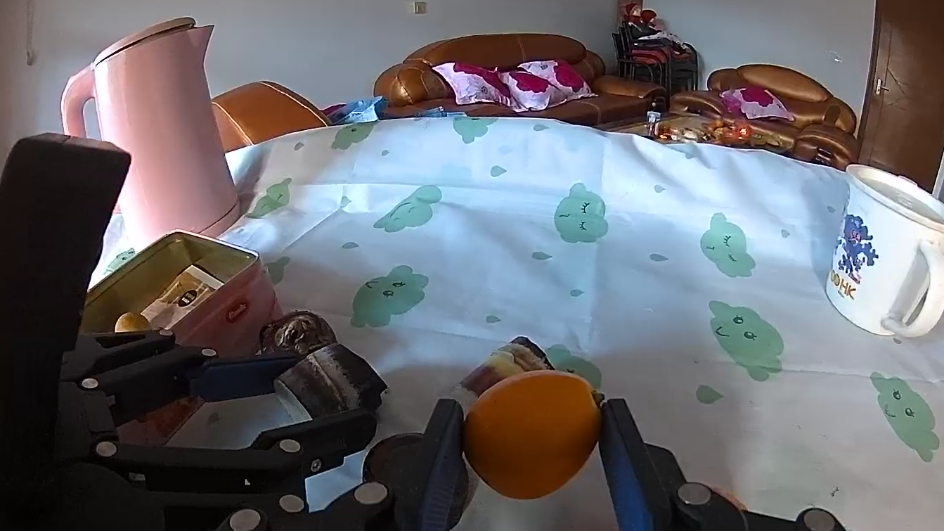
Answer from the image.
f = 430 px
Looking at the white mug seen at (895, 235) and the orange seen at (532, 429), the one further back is the white mug.
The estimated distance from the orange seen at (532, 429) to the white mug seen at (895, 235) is 25.5 centimetres.
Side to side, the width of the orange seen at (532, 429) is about 3.9 centimetres.
